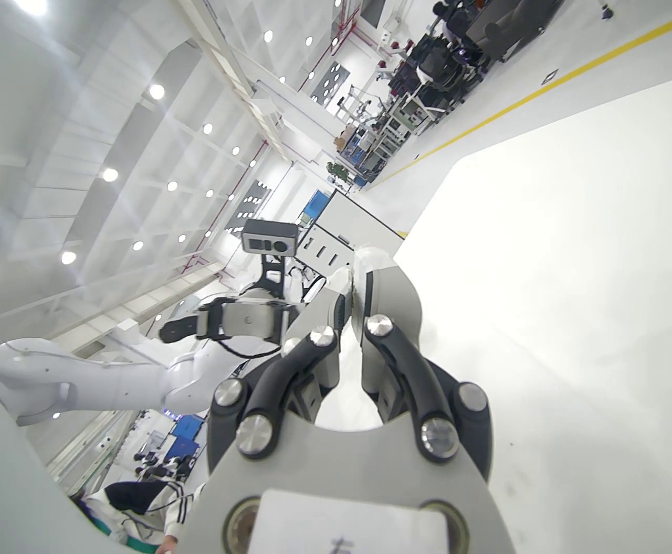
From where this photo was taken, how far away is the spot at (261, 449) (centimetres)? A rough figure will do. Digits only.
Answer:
5
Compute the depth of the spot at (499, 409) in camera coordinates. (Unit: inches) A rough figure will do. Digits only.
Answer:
8
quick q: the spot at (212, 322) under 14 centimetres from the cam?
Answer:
No.
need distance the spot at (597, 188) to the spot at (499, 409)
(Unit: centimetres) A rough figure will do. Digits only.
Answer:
24
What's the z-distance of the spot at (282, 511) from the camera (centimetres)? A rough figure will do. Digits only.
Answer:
4
